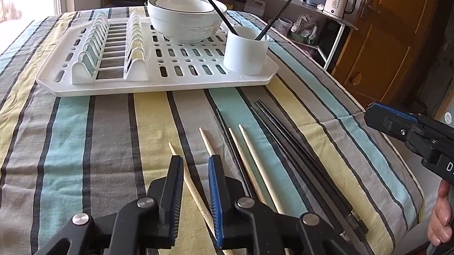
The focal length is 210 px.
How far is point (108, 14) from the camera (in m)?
0.508
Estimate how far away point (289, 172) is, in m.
0.214
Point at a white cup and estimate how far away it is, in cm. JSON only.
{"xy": [245, 54], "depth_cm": 31.0}
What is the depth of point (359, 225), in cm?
15.6
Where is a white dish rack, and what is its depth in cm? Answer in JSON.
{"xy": [105, 55], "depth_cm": 33.6}
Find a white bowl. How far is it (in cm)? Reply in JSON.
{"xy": [185, 18], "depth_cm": 33.6}
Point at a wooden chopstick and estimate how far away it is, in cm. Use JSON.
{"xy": [204, 211], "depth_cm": 16.9}
